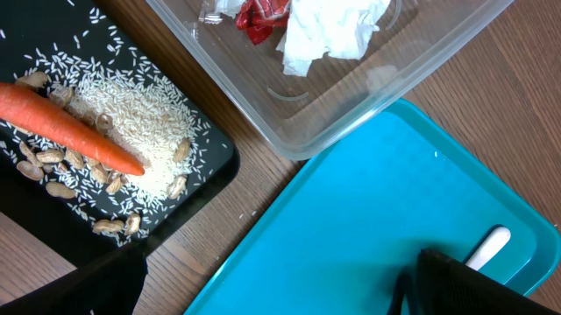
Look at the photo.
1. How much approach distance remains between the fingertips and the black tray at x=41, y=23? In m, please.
Around 0.192 m
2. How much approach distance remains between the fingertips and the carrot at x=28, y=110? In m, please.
Around 0.148 m
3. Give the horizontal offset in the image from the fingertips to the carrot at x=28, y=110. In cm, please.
20.3 cm left
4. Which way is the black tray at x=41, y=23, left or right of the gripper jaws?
Left
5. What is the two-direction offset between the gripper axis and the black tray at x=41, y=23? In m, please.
0.202 m left, 0.070 m up
